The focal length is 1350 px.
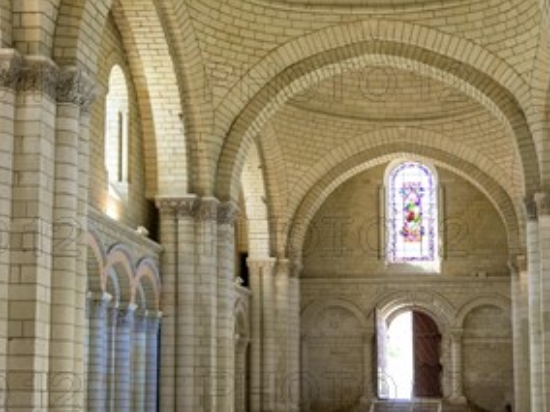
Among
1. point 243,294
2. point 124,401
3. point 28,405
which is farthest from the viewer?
point 243,294

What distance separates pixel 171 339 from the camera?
28350 mm

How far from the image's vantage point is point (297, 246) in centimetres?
3968

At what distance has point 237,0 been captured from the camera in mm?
28070

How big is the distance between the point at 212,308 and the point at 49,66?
454 inches

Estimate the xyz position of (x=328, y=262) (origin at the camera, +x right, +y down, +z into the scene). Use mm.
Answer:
(1671, 1758, 42416)

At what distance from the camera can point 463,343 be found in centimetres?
4162

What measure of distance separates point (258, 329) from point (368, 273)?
5.14 meters

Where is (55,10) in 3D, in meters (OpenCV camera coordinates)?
(-3.01, -2.69, 18.73)

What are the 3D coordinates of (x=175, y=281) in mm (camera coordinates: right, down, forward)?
(-2074, 1574, 28677)

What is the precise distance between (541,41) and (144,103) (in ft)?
26.8

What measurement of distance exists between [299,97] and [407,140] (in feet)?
11.6

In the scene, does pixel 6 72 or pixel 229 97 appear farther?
pixel 229 97

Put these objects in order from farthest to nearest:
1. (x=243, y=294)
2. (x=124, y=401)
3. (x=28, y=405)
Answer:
(x=243, y=294)
(x=124, y=401)
(x=28, y=405)

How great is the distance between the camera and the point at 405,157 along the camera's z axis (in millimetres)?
39795

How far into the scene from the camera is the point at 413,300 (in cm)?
4193

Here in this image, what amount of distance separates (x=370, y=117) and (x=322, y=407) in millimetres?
9975

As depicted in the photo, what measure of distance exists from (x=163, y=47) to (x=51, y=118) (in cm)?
848

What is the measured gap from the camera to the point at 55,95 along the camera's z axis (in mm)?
18621

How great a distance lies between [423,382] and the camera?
44.2 meters

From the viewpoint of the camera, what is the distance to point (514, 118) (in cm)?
2854

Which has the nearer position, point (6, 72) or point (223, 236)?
point (6, 72)

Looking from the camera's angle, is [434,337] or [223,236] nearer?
[223,236]
